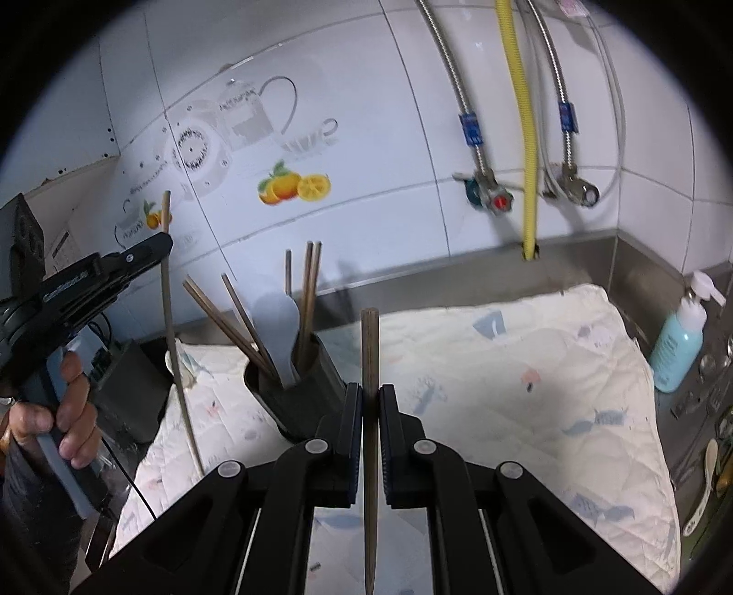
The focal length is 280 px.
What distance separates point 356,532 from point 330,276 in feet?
1.11

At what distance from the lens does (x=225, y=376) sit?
0.48 metres

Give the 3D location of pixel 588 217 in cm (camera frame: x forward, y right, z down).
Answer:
(32.4, 34.9, -15.5)

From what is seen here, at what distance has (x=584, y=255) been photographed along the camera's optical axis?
33.8 cm

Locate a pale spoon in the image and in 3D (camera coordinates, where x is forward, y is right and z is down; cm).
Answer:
(281,330), at (32.8, -10.5, 1.8)

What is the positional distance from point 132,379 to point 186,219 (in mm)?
316

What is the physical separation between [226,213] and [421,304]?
0.32m

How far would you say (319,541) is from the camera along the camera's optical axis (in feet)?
0.71

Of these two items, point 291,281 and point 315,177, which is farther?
point 291,281

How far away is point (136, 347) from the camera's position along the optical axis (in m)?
0.41

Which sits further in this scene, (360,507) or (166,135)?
(166,135)

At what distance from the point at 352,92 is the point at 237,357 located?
1.492 ft

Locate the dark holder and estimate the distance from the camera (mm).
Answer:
(297, 389), 271 mm

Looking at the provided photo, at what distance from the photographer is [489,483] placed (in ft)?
0.21

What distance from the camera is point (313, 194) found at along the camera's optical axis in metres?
0.34

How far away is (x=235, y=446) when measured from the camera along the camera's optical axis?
13.58 inches

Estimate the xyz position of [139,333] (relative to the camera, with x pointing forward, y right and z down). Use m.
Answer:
(0.505, -0.544, 0.044)

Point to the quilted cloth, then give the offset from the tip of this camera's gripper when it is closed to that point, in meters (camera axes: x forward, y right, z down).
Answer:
(527,366), offset (0.188, 0.205, 0.029)

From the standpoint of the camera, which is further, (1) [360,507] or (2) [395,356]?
(2) [395,356]

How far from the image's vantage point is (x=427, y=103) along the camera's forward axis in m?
0.26
